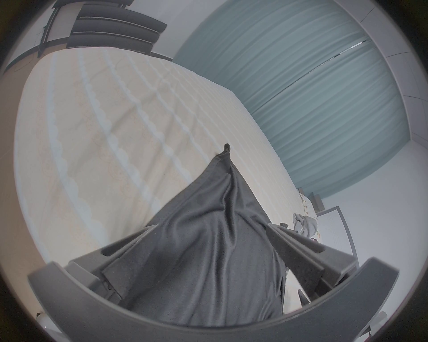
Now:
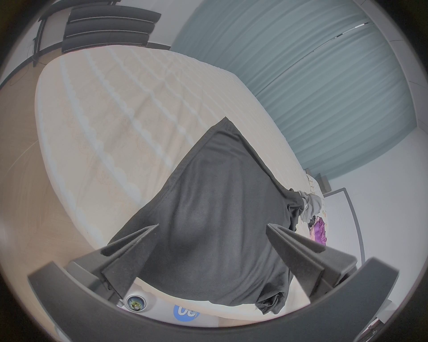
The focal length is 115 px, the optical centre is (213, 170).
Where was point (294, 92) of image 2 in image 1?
[290, 112]
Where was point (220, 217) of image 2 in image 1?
[209, 263]
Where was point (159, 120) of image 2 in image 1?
[141, 137]
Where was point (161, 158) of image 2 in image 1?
[137, 188]
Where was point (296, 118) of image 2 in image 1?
[291, 138]
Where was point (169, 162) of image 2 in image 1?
[148, 194]
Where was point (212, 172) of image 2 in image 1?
[203, 205]
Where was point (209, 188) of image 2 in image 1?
[198, 227]
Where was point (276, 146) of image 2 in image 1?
[272, 167]
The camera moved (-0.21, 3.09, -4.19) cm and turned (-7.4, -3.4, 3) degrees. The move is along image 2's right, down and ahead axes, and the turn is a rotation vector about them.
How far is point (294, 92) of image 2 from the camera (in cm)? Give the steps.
Match in image 1: (290, 112)
Lens distortion: too large to triangulate
Depth by eye ≈ 103.7 cm
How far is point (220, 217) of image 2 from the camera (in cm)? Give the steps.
Match in image 1: (209, 263)
Lens distortion: too large to triangulate
Depth by eye ≈ 19.7 cm
